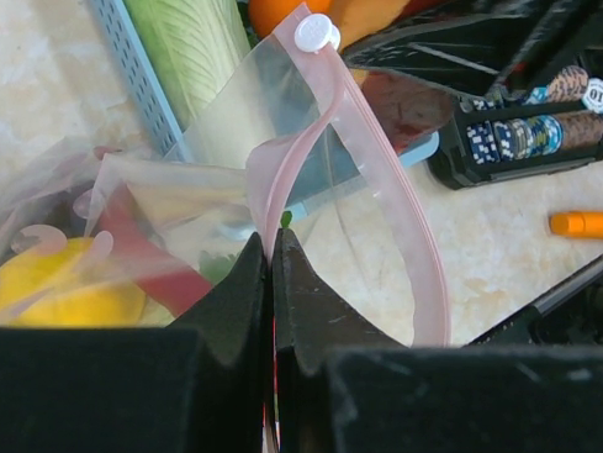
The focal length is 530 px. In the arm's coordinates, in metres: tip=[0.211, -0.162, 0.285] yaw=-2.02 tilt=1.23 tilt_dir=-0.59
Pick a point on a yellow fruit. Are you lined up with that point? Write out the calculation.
Yellow fruit: pixel (74, 305)
Spot straight below the gripper: (128, 311)
Error right in the picture: about -0.044 m
Error up in the picture: about -0.009 m
Picture right, in the arm's axes = (cos(yaw), sin(yaw)) = (cos(-2.02), sin(-2.02)) = (-0.434, -0.901)
Picture up, in the arm's axes = (-sin(yaw), cos(yaw)) = (0.901, -0.434)
Move = error right * picture right + error up * picture up = -0.044 * (-0.434, -0.901) + (-0.009) * (0.901, -0.434) = (0.011, 0.044) m
New position = tip + move = (0.211, -0.162) + (0.011, 0.044) = (0.222, -0.118) m
Length of the move = sqrt(0.011^2 + 0.044^2) = 0.045 m
Lined up (within 0.02 m)? 0.045 >= 0.02, so no
